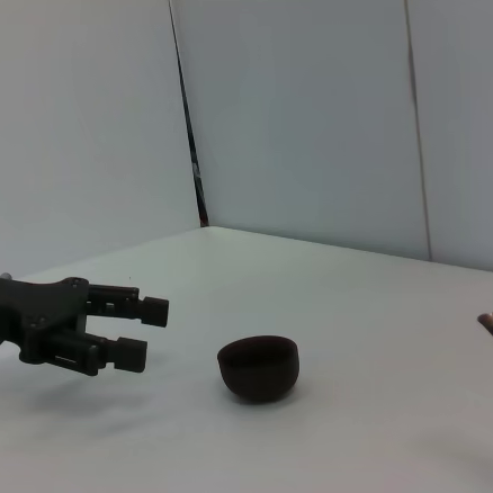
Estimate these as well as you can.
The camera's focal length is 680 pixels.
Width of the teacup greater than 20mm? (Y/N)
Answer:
Y
